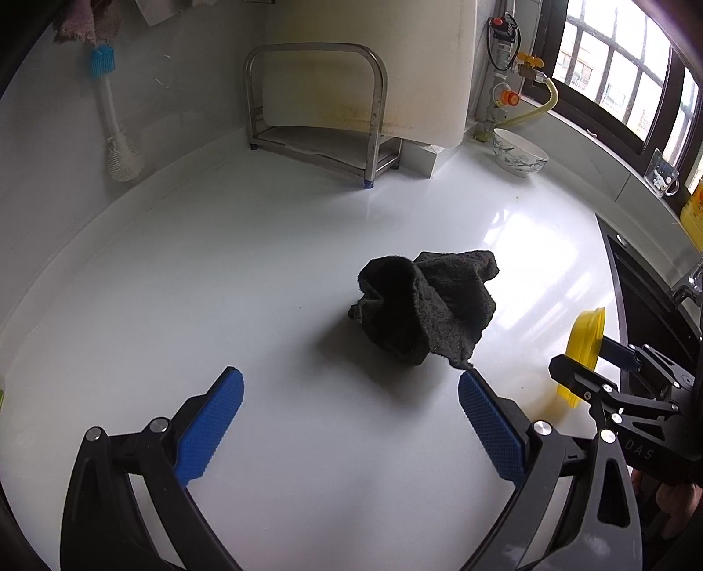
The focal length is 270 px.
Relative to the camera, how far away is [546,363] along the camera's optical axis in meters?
0.183

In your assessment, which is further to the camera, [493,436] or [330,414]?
[330,414]

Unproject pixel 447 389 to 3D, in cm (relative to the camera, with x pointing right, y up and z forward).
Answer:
(6.5, -6.5, 16.9)

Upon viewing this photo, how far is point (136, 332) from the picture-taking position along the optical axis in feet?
0.557

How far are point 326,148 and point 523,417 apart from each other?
0.342 m

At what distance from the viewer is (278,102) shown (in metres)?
0.285

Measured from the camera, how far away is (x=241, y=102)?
0.968ft

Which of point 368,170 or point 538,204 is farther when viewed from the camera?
point 538,204

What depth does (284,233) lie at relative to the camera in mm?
245

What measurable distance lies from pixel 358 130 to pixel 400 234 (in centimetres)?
12.9

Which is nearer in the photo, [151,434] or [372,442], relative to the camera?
[151,434]

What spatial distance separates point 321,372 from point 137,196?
1.016ft

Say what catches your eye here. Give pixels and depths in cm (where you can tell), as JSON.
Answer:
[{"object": "brush", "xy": [112, 128]}, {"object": "steel rack", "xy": [317, 110], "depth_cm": 26.5}]

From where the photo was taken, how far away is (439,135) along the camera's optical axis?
223mm

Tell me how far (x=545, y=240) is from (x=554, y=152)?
0.334 m

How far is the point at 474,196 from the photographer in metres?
0.320

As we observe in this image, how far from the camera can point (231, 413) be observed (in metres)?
0.093

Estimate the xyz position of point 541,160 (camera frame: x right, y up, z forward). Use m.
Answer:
(0.328, 0.231, 0.336)
